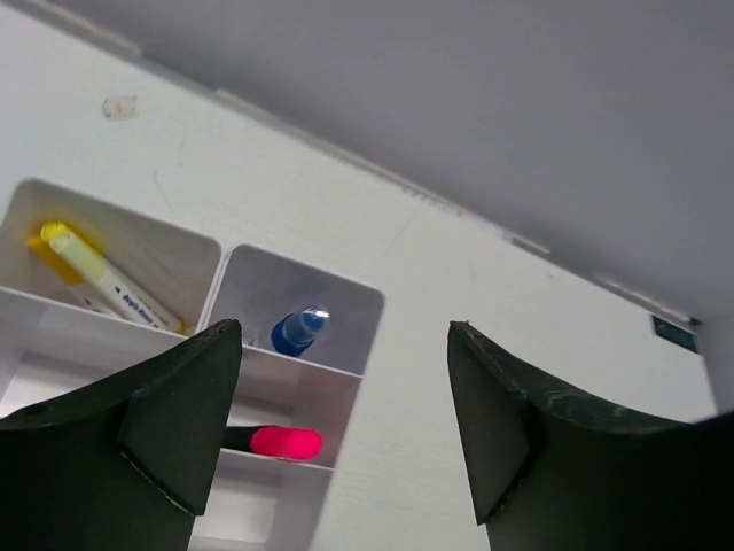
The spot at pixel (552, 196) is farther from the camera than the spot at pixel (263, 219) by 119mm.
The white organiser near (369, 308) is farther from the camera than the spot at pixel (587, 526) by 209mm.
The pink-capped highlighter near (281, 441) is farther from the camera than the spot at pixel (88, 436) by 175mm.
The spot at pixel (283, 310) is farther from the camera than the spot at pixel (473, 409) by 176mm.
The photo places the spot at pixel (290, 52) at a depth of 419mm.
Taking depth into account, the pink-capped highlighter near (281, 441) and the spot at pixel (587, 526) are 201mm apart.
